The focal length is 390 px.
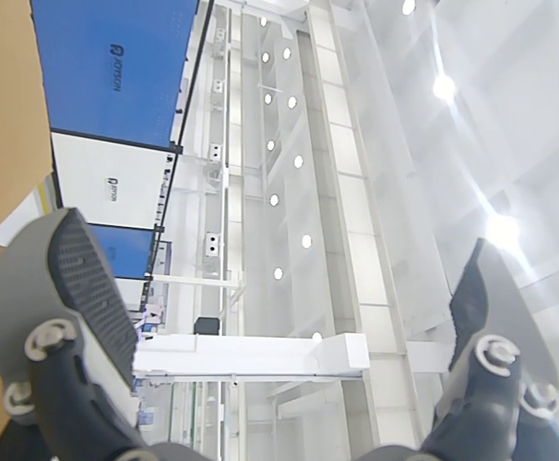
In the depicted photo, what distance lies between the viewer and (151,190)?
3763 millimetres

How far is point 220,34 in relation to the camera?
8.32m

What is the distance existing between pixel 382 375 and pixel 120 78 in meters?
4.44

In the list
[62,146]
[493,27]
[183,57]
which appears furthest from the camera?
[493,27]

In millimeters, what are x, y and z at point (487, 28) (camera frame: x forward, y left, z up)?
(4324, -2376, 2306)

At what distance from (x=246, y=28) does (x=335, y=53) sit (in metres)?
3.10

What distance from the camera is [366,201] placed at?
565.5 centimetres

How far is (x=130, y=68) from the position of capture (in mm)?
2598

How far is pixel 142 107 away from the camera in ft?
9.52

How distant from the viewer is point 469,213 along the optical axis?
446.1cm

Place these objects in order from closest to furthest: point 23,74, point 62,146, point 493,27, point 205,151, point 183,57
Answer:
point 23,74
point 183,57
point 62,146
point 493,27
point 205,151

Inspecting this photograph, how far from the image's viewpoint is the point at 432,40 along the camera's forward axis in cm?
502.8

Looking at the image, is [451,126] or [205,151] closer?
[451,126]

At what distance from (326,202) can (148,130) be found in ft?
11.71

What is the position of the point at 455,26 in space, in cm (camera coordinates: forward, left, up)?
(473.3, -219.3, 254.4)

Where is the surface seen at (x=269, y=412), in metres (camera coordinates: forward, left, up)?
(6.762, 0.163, -3.150)

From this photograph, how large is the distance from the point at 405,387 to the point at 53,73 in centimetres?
505.8

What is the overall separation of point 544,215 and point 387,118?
98.63 inches

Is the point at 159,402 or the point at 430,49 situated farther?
the point at 159,402

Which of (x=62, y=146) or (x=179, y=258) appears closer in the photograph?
(x=62, y=146)

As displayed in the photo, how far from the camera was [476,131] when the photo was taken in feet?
14.50

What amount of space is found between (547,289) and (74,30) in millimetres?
4821

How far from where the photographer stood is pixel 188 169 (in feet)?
25.08
